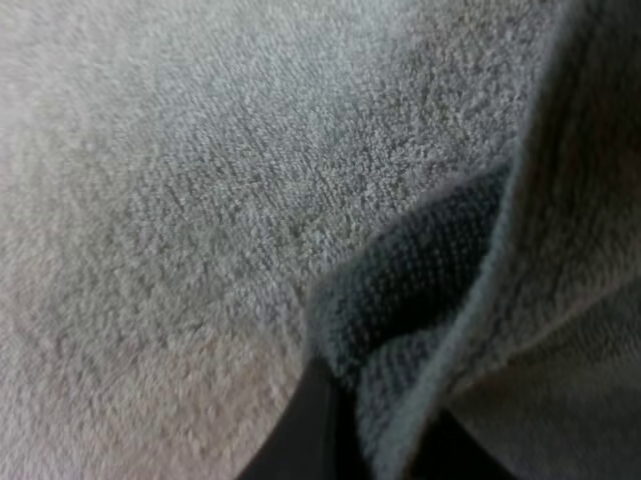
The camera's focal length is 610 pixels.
Query: How far from pixel column 314, row 197 is pixel column 138, row 142 (centimeters)?
Result: I get 6.9 cm.
Query: Tell me the distance between pixel column 491, row 31 and pixel column 51, row 128. (in centimeters)
Result: They're about 16.5 cm apart.
Query: How far away from the viewer does pixel column 51, row 128 sit (centimeters)?
Result: Looks like 23.2 cm.
Query: the depth at pixel column 202, row 236 (centimeters)?
Result: The camera is 22.8 cm from pixel column 202, row 236.
Query: Tell me the distance from the viewpoint to pixel column 491, row 31. (in centimeters)
Result: Close to 21.4 cm.
Query: Pixel column 210, row 174 — depth (centimeters)?
Result: Its depth is about 22.6 cm.
Query: I need the actual distance from pixel column 210, row 174 to pixel column 142, row 24, not the on-screen one. (in centimeters)
Result: About 6.1 cm, straight-line.
Query: How far back from the lens is pixel column 142, row 24 (centimeters)?
Result: Close to 22.7 cm.
